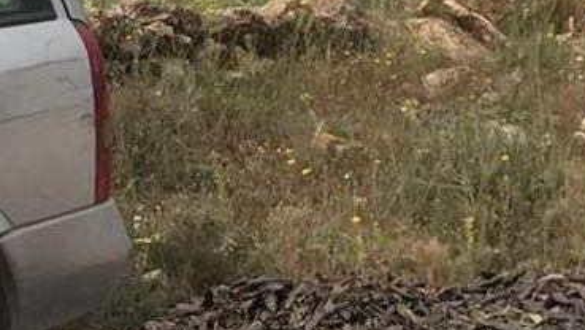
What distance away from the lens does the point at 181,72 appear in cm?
789

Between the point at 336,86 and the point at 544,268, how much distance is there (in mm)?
2461

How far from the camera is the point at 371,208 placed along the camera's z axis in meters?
6.51

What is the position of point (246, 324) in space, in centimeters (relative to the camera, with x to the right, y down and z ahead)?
(-13, 45, 430)

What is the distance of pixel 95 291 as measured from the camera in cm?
476

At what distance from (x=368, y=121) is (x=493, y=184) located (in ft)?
3.65

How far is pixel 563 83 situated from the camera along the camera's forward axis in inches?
330

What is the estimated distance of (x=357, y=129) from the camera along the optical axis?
7412 millimetres

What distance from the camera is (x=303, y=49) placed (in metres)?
8.62

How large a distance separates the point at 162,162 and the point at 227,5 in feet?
10.2

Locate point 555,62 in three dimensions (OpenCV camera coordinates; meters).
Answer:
(1.47, -0.58, 8.68)

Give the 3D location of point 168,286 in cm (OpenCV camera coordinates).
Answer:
(-48, 47, 579)

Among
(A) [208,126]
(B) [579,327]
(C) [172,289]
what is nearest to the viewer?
(B) [579,327]

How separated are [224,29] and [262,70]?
40 centimetres

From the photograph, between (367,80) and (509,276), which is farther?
(367,80)

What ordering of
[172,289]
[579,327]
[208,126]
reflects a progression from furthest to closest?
[208,126], [172,289], [579,327]

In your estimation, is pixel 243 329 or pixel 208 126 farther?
pixel 208 126

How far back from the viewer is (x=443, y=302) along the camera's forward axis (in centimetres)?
439

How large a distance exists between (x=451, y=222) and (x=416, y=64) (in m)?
2.29

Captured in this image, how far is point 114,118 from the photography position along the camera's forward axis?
7.20 m

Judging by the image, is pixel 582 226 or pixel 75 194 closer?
pixel 75 194

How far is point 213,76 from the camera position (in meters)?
7.94

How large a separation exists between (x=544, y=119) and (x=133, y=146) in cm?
208
